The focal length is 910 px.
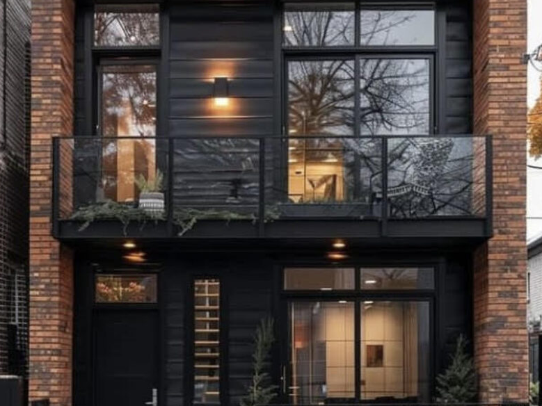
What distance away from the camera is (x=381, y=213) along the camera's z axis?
10.8 metres

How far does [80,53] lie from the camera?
11904 mm

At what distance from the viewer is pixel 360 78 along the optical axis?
11.7 meters

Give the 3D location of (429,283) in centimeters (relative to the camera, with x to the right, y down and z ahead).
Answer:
(205, 104, 1170)

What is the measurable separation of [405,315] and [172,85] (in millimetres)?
4223

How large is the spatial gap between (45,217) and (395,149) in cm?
438

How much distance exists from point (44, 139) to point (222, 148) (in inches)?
88.1

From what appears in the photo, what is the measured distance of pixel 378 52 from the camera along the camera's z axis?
461 inches

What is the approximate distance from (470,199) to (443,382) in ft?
7.53

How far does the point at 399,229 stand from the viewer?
35.7ft

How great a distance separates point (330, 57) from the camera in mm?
11751

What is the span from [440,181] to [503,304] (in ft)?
5.47

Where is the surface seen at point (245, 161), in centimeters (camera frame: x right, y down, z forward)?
(-31, -50, 1106)

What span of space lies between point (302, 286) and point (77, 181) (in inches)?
124

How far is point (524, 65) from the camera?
36.6 ft

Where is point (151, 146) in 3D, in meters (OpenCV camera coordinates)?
(-1.47, -0.70, 11.16)

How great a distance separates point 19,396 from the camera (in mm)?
10470

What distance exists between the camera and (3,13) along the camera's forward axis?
12070 mm
